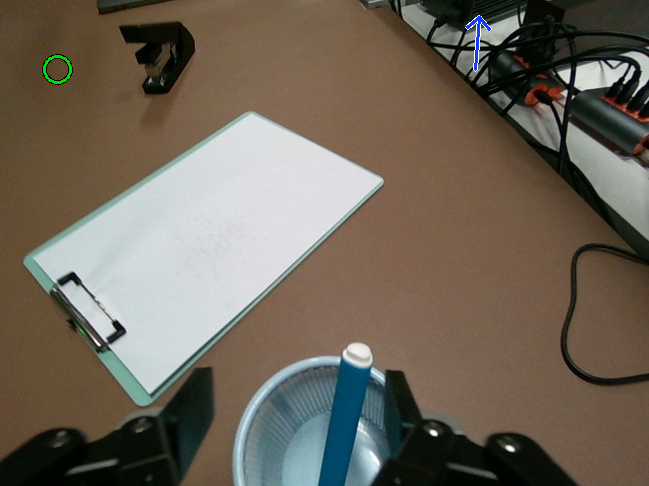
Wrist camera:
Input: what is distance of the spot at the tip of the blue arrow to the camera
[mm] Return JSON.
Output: {"value_mm": 617}
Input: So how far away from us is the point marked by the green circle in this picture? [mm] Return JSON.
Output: {"value_mm": 627}
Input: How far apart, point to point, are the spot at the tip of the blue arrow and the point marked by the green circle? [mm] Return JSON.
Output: {"value_mm": 681}
